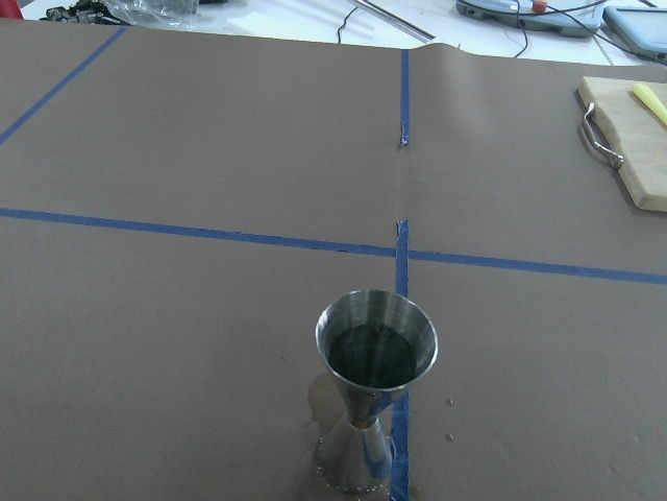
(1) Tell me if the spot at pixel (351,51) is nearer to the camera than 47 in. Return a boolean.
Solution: true
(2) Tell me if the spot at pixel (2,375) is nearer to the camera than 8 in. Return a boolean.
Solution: false
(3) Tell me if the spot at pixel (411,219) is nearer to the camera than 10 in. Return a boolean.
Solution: false
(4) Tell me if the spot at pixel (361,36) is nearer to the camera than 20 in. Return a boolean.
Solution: false
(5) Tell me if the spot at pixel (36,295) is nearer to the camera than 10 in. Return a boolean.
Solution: false
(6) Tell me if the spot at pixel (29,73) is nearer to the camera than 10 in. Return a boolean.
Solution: false
